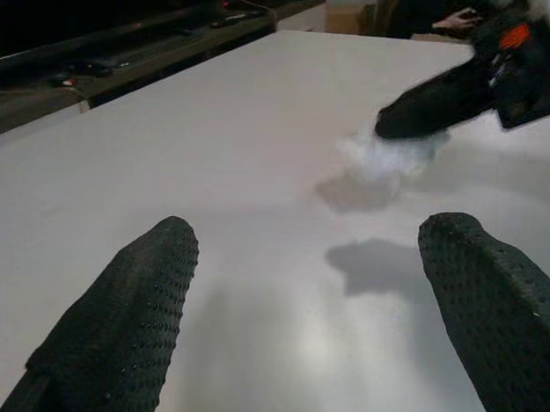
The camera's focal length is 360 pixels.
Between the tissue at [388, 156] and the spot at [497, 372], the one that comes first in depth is the spot at [497, 372].
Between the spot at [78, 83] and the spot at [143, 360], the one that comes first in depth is the spot at [143, 360].
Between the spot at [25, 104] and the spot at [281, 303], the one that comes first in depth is the spot at [281, 303].
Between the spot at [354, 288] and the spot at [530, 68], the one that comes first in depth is the spot at [530, 68].
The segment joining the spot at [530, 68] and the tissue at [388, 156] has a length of 95 millimetres.
